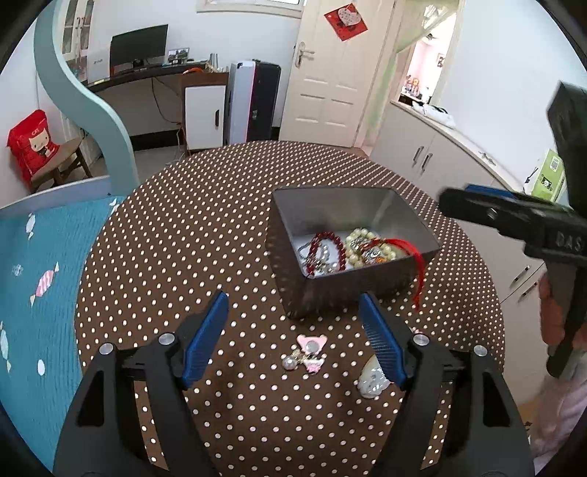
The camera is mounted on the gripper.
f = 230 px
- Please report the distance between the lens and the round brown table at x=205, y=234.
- 0.230 m
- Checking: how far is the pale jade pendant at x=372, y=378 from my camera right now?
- 0.144 m
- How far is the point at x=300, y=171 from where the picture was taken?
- 0.353 m
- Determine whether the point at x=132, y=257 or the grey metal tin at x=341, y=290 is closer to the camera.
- the grey metal tin at x=341, y=290
